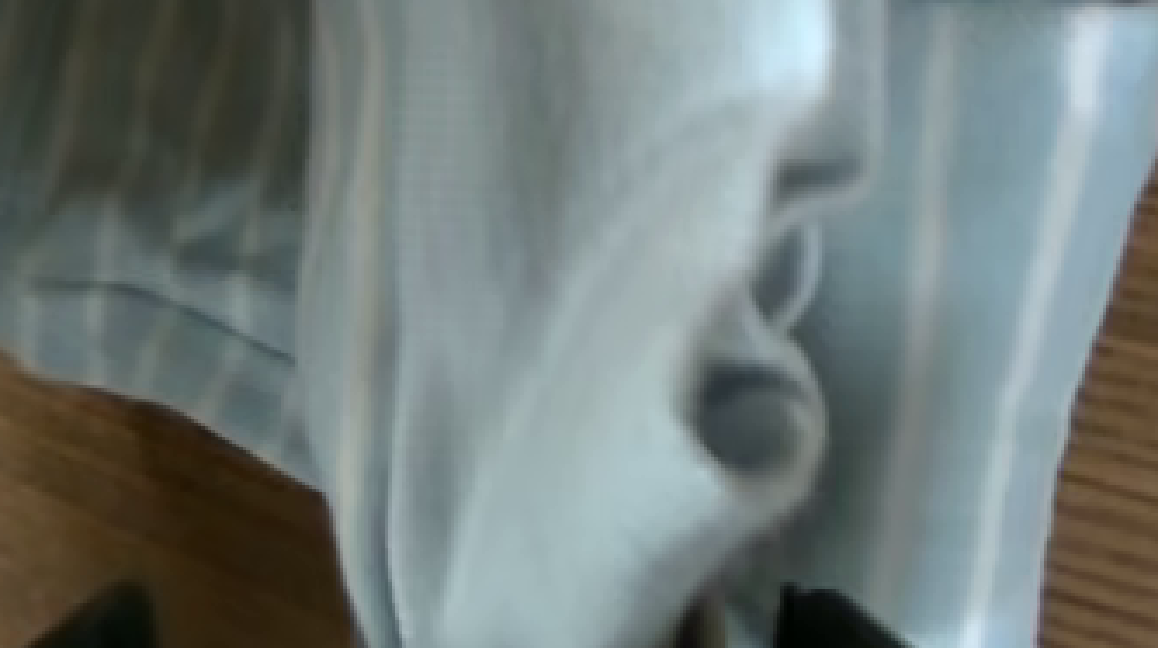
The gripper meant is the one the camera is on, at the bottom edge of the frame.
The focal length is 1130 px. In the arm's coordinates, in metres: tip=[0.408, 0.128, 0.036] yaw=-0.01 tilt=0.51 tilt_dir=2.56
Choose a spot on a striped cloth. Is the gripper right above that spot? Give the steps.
Striped cloth: at (81, 126)
Spot straight below the gripper: (489, 637)
Gap right in the image ~ -0.080 m
Gap up in the image ~ 0.037 m
Image right, in the arm's axes = (cos(yaw), sin(yaw)) = (cos(-0.01), sin(-0.01)) = (1.000, -0.010)
Image up, in the arm's axes = (-sin(yaw), cos(yaw)) = (0.010, 1.000)
Move = gap right * image right + gap up * image up = -0.080 * (1.000, -0.010) + 0.037 * (0.010, 1.000) = (-0.080, 0.038) m
Goal = tip + move = (0.408, 0.128) + (-0.080, 0.038) = (0.328, 0.166) m
Length of the move = sqrt((-0.080)**2 + 0.038**2) = 0.089 m
Lined up (within 0.02 m)? 0.089 >= 0.02, so no
